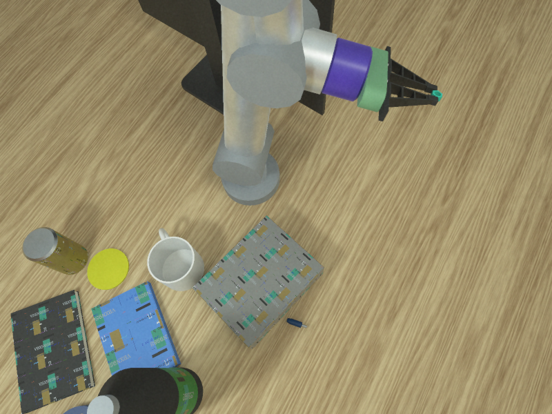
Looking at the book at (134,331) and the spot at (320,87), the camera sits closer to the spot at (320,87).
Looking at the spot at (83,42) and the spot at (266,292), the camera sits closer to the spot at (266,292).
Looking at the spot at (281,91) and the mug at (175,263), the camera sits closer to the spot at (281,91).
The box at (259,281) lies at roughly 29.0 in from the camera.
The spot at (158,325) appears at a camera distance of 29.9 in.
The camera sees the spot at (468,339) at a depth of 29.0 in.
The spot at (130,352) has a depth from the camera of 29.3 in.
